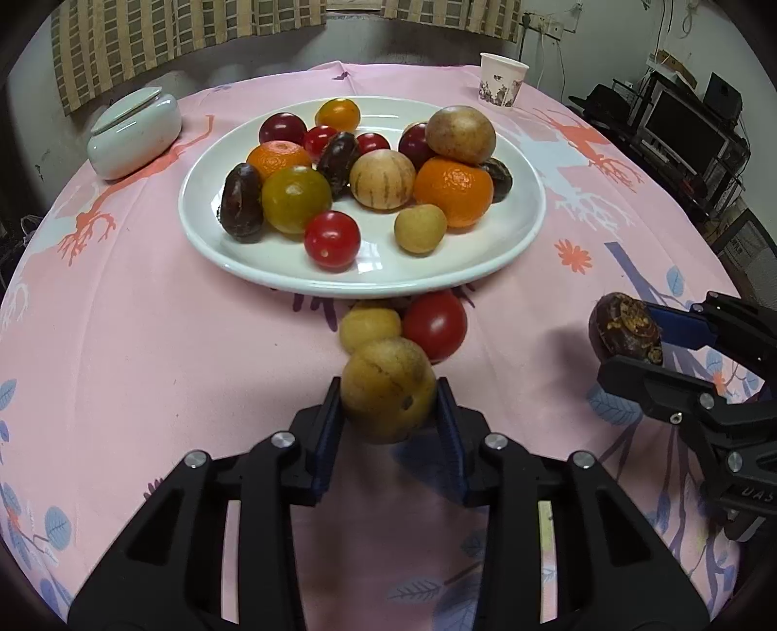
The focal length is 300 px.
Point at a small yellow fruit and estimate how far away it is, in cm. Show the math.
Location: (369, 325)
Endpoints: (339, 337), (397, 314)
Apparent span = sqrt((397 - 339)^2 + (337 - 314)^2) = 62 px
True span: about 2.7 cm
Distance from the camera = focal length * true span / apparent span = 300 * 2.7 / 62 = 13.1 cm
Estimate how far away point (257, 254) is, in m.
0.153
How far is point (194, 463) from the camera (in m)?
0.061
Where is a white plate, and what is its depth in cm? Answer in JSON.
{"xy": [510, 253], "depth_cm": 13.1}
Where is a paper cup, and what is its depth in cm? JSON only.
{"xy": [500, 78], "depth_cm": 29.7}
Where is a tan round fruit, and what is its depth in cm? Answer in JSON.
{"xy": [389, 389], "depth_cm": 9.7}
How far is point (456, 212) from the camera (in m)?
0.157
